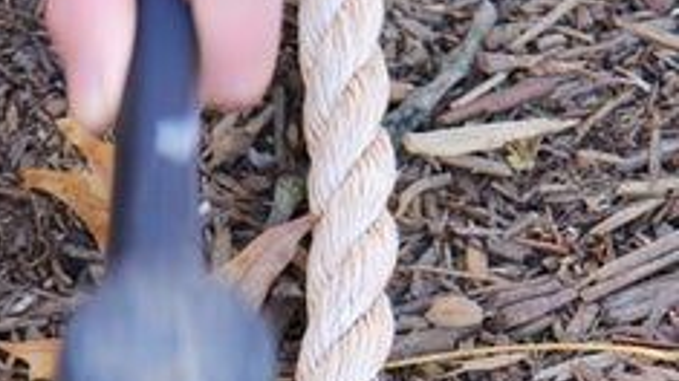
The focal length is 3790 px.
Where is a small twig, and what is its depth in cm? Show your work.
Location: (446, 79)
Opposite edges: (394, 139), (495, 10)
Apparent size = √((495 − 394)² + (139 − 10)²) = 164 px
True size ≈ 7.0 cm
Distance = focal length × true size ÷ apparent size = 3790 × 7.0 ÷ 164 = 161.8 cm
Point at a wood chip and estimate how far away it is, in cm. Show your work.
Location: (481, 137)
Opposite edges: (405, 148), (573, 122)
Apparent size = √((573 − 405)² + (148 − 122)²) = 170 px
True size ≈ 7.1 cm
Distance = focal length × true size ÷ apparent size = 3790 × 7.1 ÷ 170 = 158.3 cm
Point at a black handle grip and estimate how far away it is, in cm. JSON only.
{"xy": [157, 125], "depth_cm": 111.1}
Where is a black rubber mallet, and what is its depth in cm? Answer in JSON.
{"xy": [151, 370], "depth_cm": 107.2}
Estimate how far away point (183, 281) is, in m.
1.087
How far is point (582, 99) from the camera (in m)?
1.610
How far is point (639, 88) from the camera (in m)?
1.610
